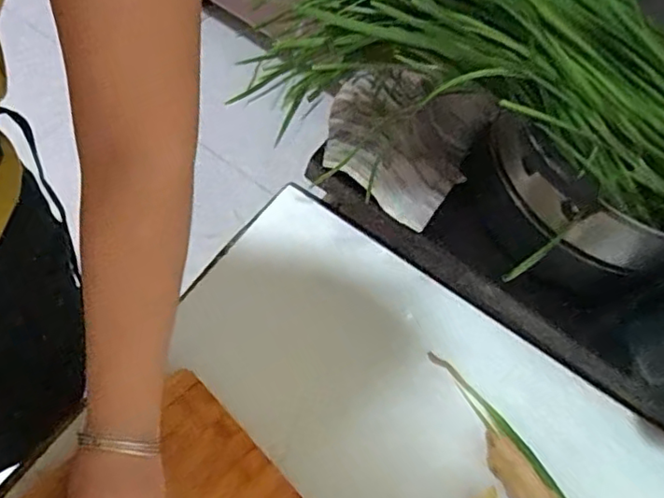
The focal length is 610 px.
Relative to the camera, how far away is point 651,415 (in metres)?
0.65

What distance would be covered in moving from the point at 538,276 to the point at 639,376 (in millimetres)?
120

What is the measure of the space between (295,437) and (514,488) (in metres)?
0.20

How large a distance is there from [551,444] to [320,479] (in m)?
0.22

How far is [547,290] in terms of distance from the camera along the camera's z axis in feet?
2.05

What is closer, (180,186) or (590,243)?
(180,186)

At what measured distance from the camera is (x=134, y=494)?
0.42 m

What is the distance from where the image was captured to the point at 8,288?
47.0cm

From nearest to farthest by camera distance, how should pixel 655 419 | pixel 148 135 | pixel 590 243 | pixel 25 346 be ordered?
pixel 148 135, pixel 25 346, pixel 590 243, pixel 655 419

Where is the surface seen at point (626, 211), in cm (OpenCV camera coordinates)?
(23.7, -3.1, 54.0)

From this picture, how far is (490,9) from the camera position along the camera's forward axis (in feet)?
1.59

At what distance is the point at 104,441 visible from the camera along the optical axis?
16.43 inches

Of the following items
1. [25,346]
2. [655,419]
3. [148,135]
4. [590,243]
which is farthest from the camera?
[655,419]

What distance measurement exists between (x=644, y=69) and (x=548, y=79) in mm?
103

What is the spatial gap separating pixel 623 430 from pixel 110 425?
49.8cm

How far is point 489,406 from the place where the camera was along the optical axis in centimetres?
61.0

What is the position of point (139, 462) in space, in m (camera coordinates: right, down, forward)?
(-0.141, 0.154, 0.430)

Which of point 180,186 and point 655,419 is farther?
point 655,419

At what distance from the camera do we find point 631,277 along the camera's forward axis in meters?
0.56

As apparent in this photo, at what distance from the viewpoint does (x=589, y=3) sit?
1.734 ft

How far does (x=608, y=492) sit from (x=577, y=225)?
24.9cm

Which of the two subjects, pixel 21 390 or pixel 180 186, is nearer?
pixel 180 186

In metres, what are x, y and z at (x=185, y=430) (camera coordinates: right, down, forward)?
(-0.128, 0.155, 0.512)
